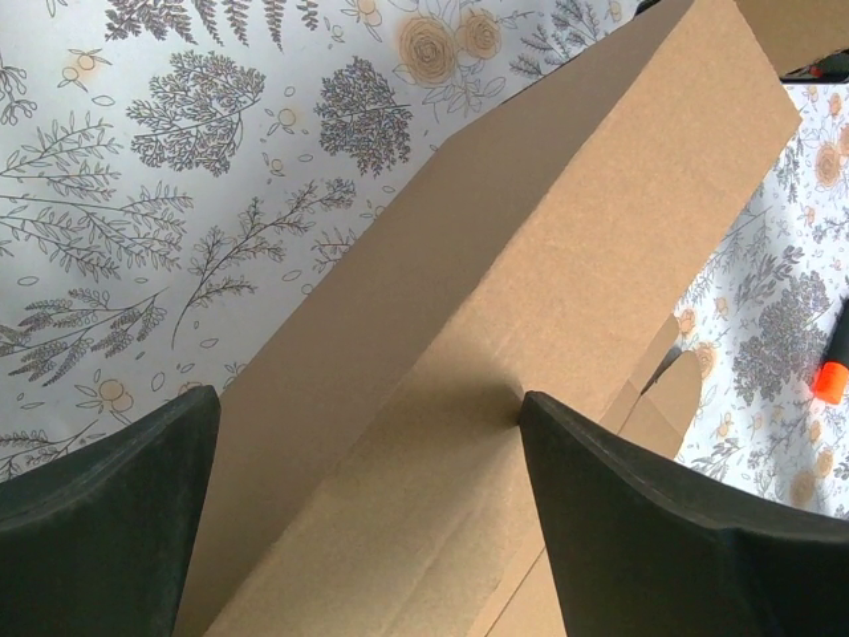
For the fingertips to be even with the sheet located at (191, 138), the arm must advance seven inches.
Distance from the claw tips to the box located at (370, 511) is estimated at one inch.
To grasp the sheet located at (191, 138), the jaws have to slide left.
